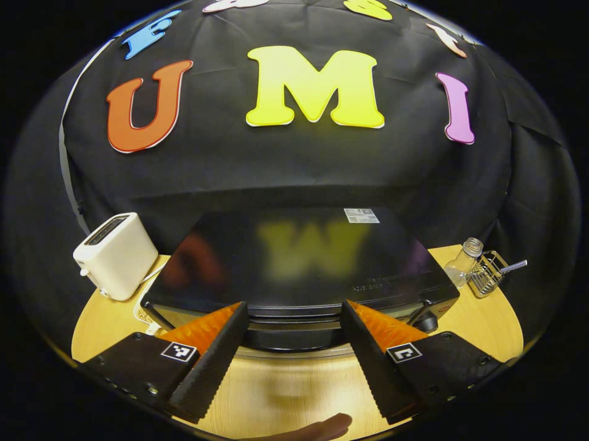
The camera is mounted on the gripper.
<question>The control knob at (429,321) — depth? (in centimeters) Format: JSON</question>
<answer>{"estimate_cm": 13.6}</answer>
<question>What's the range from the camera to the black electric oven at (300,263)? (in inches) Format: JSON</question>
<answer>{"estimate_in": 6.9}</answer>
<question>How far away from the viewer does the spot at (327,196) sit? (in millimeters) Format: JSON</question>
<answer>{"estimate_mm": 458}</answer>
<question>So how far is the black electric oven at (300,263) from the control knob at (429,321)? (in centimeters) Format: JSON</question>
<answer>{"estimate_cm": 15.2}</answer>
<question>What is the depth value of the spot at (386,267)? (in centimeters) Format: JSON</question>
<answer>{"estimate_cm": 16.4}</answer>
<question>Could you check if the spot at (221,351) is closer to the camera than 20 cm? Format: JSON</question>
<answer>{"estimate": true}</answer>
